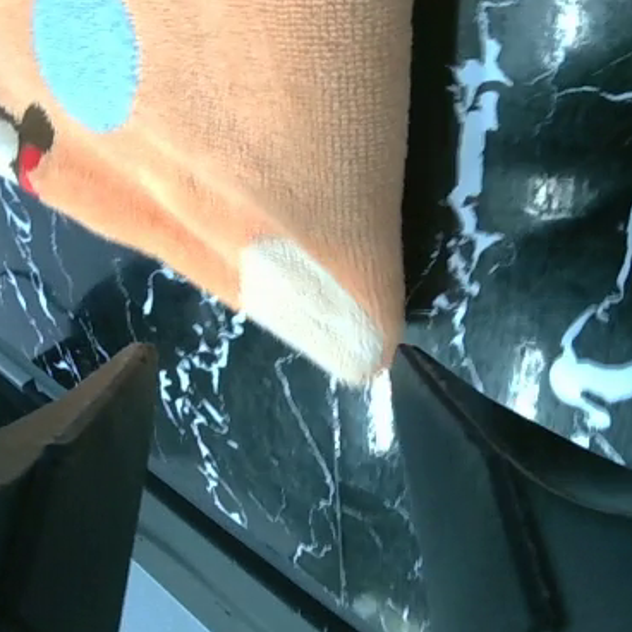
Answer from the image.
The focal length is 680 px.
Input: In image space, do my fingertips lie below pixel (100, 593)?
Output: No.
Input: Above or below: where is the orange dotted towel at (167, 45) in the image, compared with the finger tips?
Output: In the image, the orange dotted towel at (167, 45) is above the finger tips.
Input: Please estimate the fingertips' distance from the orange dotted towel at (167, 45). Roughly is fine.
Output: 8 centimeters, roughly.
